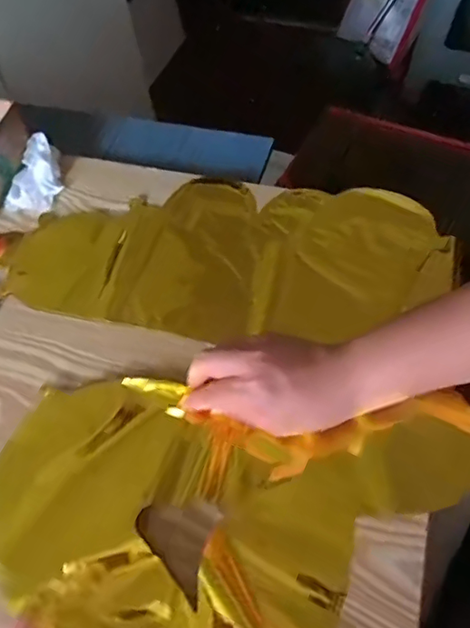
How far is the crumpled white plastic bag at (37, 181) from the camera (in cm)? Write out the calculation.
Edges: (43, 133), (10, 215)
True size ≈ 9.6 cm
Size in the image = √((43 - 10)² + (215 - 133)²) = 88 px
Focal length ≈ 550 px
Distance from the camera = focal length · true size / size in the image = 550 · 9.6 / 88 = 60.0 cm
